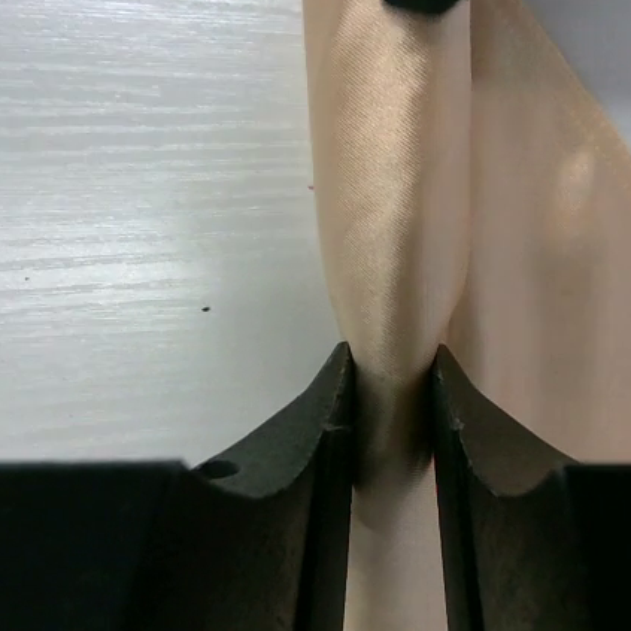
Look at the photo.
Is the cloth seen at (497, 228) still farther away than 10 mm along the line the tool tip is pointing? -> Yes
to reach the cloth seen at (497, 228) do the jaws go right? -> Yes
